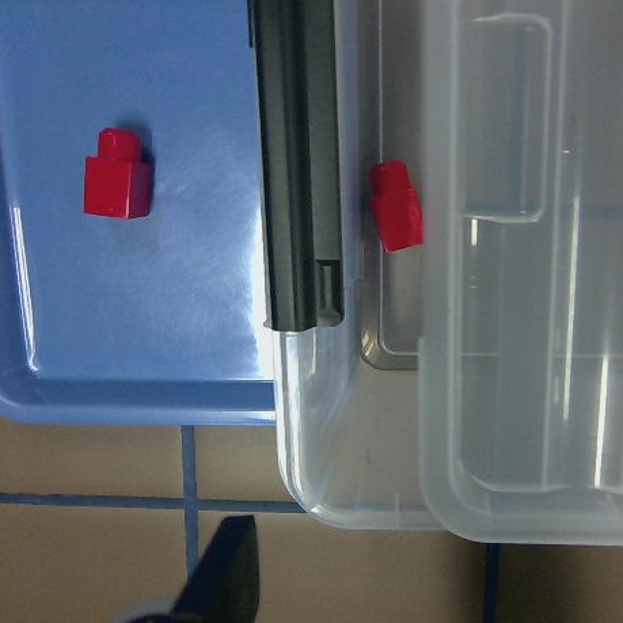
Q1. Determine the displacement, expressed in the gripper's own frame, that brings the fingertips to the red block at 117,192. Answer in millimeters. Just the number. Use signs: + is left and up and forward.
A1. (+199, +99, +267)

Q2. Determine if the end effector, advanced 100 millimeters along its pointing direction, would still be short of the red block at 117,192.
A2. Yes

